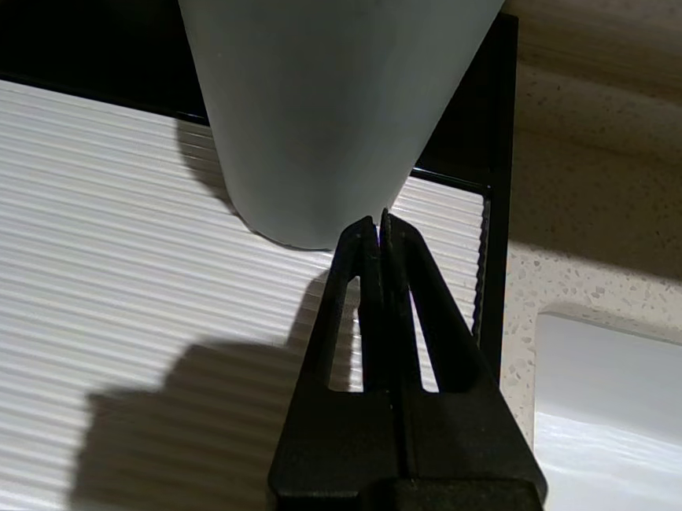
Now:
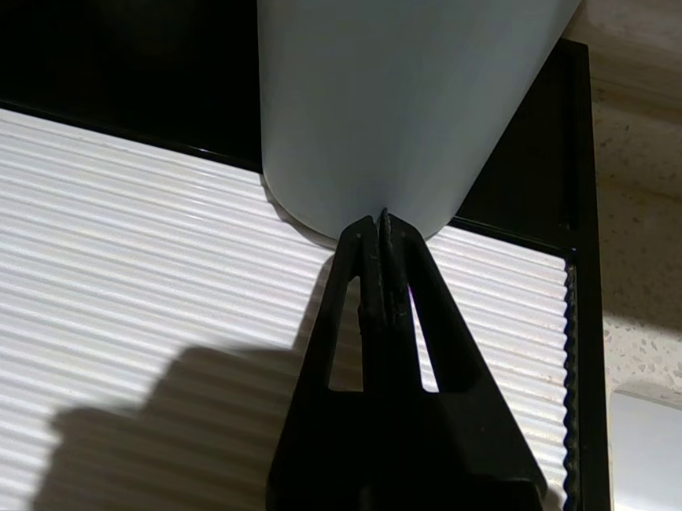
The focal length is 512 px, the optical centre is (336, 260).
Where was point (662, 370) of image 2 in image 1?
[582, 293]
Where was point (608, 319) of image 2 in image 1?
[539, 252]
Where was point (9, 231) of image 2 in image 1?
[41, 182]
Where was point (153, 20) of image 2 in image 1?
[145, 8]
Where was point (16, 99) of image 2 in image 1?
[36, 76]
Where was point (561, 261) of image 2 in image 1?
[479, 197]
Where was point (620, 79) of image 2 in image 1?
[551, 44]
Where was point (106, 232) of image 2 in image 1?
[117, 181]
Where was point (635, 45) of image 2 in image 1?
[561, 15]
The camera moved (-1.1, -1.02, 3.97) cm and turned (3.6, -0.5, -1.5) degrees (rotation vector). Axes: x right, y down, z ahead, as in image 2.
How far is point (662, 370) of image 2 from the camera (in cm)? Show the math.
Match in image 1: (582, 293)
Lens distortion: small
With the camera's turn undone = (582, 293) rotated by (-3.6, 0.5, 1.5) degrees = (588, 332)
Parallax in x = 588 − 662 = -74 px
Pixels from centre = 588 − 336 = 252 px
Depth = (focal length × move right − pixels from centre × move ahead) / parallax = (512 × (-1.1) − 252 × 3.97) / (-74) = (-563.2 − 1000.44) / (-74) = -1563.64 / (-74) = 21.1 cm
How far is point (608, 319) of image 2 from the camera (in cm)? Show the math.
Match in image 1: (539, 252)
Lens distortion: small
With the camera's turn undone = (539, 252) rotated by (-3.6, 0.5, 1.5) degrees = (544, 290)
Parallax in x = 544 − 608 = -64 px
Pixels from centre = 544 − 336 = 208 px
Depth = (focal length × move right − pixels from centre × move ahead) / parallax = (512 × (-1.1) − 208 × 3.97) / (-64) = (-563.2 − 825.76) / (-64) = -1388.96 / (-64) = 21.7 cm
